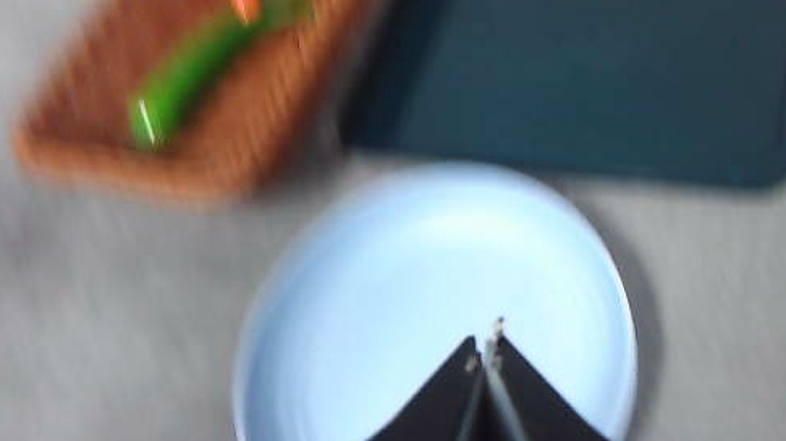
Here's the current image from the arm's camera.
Query: Which way should the end effector shift to line up with the blue plate at pixel (377,298), left or right?
Result: left
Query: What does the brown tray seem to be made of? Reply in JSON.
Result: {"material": "wicker"}
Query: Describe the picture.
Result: A dark gripper reaches over a pale blue plate on a grey surface, with a brown basket holding a green vegetable and something orange, and a dark flat rectangular item nearby.
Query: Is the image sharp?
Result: No, the image is quite blurry.
